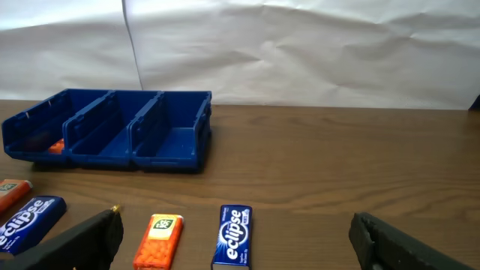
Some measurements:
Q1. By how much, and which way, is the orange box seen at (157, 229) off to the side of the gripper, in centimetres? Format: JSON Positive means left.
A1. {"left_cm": 9.4}

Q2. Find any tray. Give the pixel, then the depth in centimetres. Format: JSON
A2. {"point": [112, 128], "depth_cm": 47.0}

